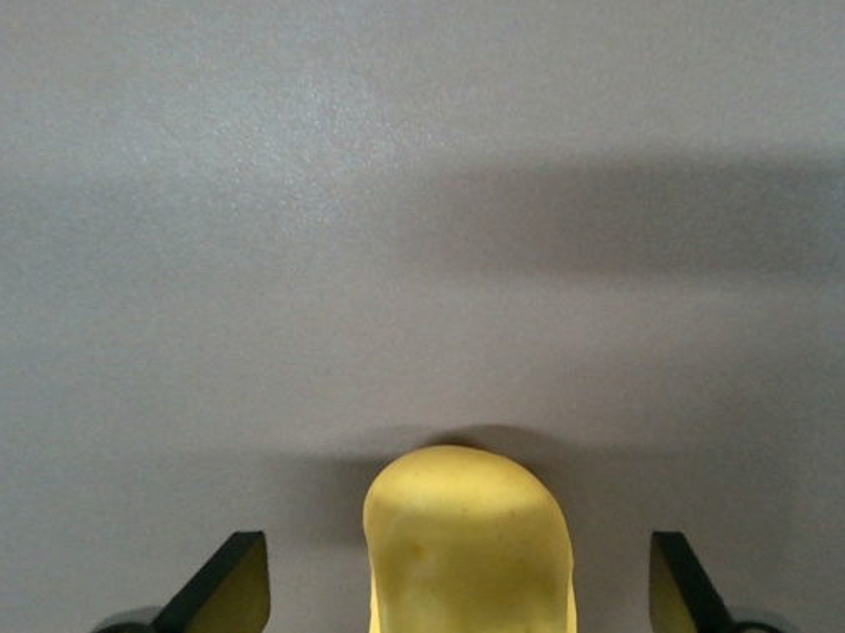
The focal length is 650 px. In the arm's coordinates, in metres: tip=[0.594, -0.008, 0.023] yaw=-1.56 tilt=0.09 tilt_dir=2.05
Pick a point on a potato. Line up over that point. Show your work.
Potato: at (471, 591)
Where the gripper would land: (459, 575)
Error right in the image ~ 0.005 m
Error up in the image ~ 0.003 m
Image right, in the arm's axes = (cos(yaw), sin(yaw)) = (cos(-1.56), sin(-1.56)) = (0.011, -1.000)
Image up, in the arm's axes = (-sin(yaw), cos(yaw)) = (1.000, 0.011)
Move = error right * image right + error up * image up = 0.005 * (0.011, -1.000) + 0.003 * (1.000, 0.011) = (0.003, -0.005) m
New position = tip + move = (0.594, -0.008) + (0.003, -0.005) = (0.597, -0.013) m
Distance to move = sqrt(0.003**2 + (-0.005)**2) = 0.006 m
Lined up already (within 0.02 m)? 0.006 < 0.02, so yes
